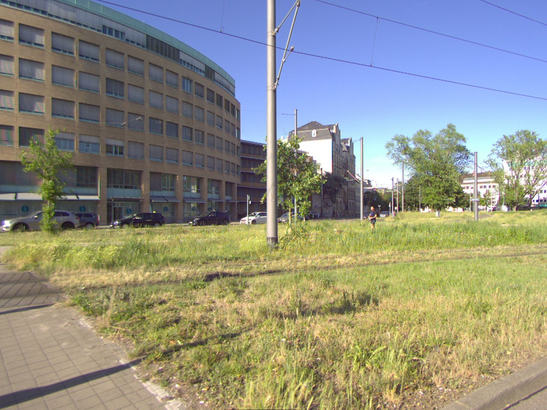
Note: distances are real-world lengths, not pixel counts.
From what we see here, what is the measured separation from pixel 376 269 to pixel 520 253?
20.3ft

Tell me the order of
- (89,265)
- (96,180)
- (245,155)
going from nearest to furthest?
(89,265)
(96,180)
(245,155)

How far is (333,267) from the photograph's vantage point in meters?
7.78

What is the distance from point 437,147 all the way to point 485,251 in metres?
71.8

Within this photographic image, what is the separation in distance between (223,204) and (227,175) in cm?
548

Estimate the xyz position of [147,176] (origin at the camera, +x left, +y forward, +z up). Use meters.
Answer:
(16.78, 44.53, 3.70)

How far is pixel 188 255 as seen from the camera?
9.44 m

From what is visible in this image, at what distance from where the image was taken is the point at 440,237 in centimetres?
1406

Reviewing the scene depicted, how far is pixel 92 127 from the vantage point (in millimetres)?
39627

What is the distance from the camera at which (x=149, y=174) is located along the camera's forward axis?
4553cm

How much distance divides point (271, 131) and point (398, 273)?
6089mm

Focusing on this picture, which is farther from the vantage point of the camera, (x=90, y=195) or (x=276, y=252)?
(x=90, y=195)

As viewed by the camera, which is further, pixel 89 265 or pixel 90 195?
pixel 90 195

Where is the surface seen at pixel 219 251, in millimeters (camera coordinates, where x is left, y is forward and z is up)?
(1686, 10450, -1400)

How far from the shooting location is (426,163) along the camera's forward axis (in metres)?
78.6

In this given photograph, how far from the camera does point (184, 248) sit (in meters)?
10.6

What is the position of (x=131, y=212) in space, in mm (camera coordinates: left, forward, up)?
(18459, 43587, -895)

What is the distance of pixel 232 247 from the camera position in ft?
38.0

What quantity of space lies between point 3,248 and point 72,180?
3147 centimetres

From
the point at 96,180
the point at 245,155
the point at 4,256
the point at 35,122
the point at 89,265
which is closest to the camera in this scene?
the point at 89,265

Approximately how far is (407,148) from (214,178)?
47.7 meters

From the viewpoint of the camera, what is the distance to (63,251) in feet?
29.6

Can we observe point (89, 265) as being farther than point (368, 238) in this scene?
No
